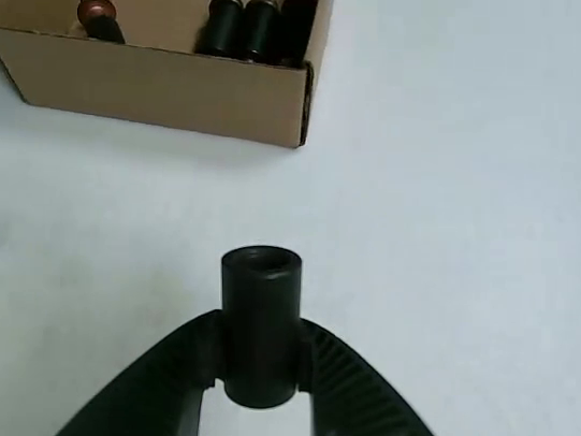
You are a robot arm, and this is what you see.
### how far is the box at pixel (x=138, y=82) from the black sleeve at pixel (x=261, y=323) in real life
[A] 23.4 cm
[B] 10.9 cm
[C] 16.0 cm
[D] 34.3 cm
C

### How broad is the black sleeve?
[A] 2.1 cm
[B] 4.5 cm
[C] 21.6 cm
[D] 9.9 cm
A

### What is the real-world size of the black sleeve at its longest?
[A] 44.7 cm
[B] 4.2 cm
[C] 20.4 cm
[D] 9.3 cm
B

